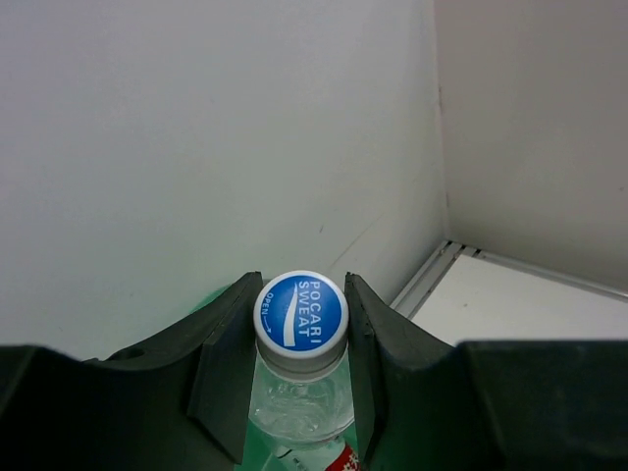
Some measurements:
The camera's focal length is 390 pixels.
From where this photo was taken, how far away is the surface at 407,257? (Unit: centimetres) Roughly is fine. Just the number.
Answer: 73
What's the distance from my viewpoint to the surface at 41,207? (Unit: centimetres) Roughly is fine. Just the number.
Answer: 28
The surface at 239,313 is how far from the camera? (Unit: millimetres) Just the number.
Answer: 109
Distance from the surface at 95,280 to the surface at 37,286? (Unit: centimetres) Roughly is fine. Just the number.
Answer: 4
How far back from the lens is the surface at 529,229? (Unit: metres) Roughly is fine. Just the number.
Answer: 0.70
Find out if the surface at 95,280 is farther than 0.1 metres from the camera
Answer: yes
